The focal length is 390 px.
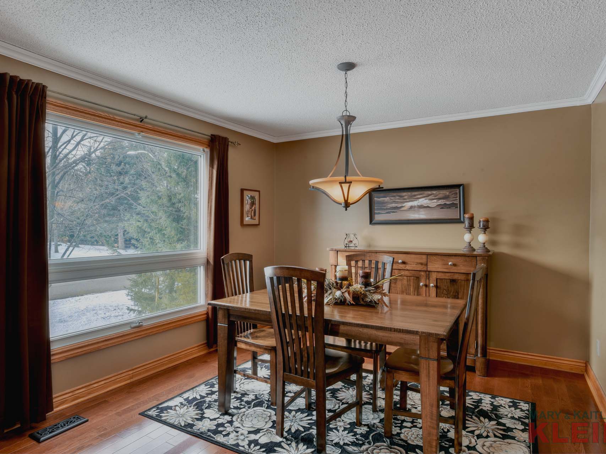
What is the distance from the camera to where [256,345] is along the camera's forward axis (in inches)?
108

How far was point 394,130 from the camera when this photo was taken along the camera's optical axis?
4463 millimetres

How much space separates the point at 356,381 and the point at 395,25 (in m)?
2.23

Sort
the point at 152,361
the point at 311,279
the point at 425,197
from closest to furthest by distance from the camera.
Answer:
the point at 311,279, the point at 152,361, the point at 425,197

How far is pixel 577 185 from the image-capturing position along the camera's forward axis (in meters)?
3.62

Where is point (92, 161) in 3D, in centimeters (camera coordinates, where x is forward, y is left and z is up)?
(307, 167, 52)

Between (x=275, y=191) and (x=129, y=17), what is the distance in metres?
3.20

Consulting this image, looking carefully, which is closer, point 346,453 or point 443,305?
point 346,453

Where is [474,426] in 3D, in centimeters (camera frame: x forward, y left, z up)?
(261, -113, -131)

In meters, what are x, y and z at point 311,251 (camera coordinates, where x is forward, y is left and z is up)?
(4.98, -0.11, -0.31)

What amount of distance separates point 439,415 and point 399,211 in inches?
98.9

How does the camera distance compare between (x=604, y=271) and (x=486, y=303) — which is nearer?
(x=604, y=271)

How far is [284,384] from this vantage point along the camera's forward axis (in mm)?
2397

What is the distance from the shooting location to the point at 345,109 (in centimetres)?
376

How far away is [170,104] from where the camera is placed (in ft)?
12.0

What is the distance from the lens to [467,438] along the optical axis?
2.46 meters

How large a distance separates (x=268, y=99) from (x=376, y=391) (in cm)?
261

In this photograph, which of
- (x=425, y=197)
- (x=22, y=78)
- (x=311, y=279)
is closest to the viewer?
(x=311, y=279)

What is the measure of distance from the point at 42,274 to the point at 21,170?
0.69m

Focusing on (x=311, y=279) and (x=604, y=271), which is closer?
(x=311, y=279)

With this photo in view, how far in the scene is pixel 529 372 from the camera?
3622 millimetres

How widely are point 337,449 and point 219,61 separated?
104 inches

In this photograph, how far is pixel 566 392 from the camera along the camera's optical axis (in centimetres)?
317
